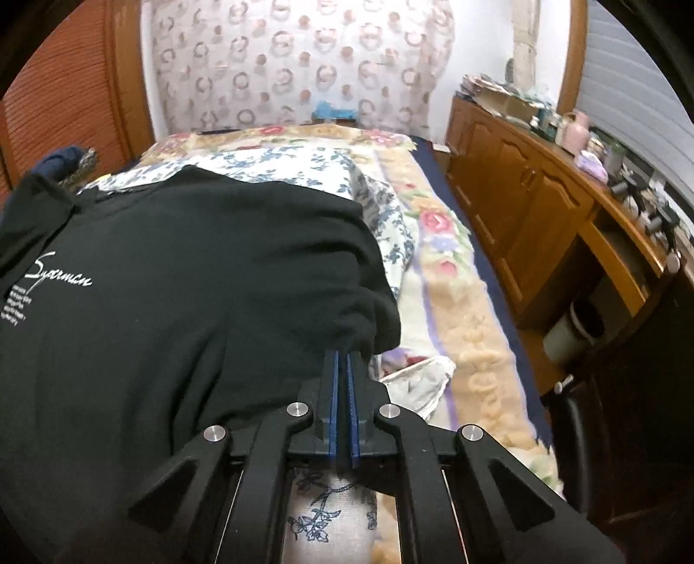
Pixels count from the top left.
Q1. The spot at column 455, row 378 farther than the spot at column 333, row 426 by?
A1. Something like 31.9 cm.

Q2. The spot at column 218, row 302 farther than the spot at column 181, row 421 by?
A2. Something like 4.4 cm.

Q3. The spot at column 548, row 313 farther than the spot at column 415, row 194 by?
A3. Something like 18.4 cm.

